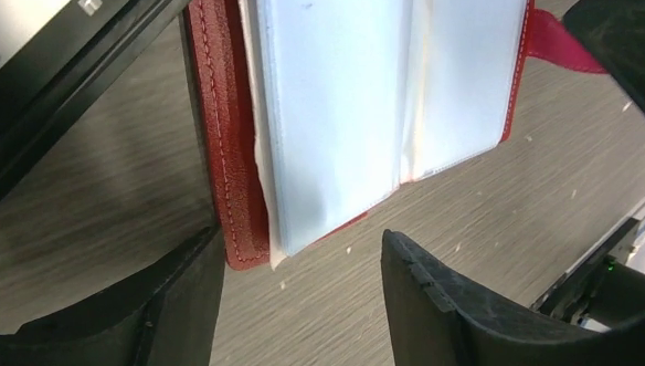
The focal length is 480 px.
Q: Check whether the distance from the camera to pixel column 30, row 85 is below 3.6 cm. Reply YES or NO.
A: NO.
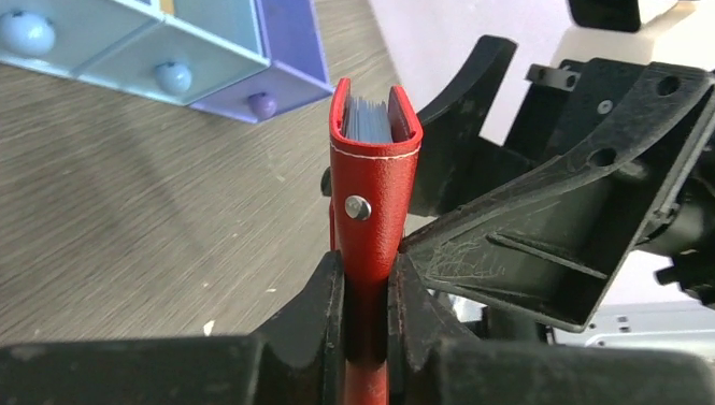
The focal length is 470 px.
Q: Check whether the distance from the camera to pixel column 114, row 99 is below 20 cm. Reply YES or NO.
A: NO.
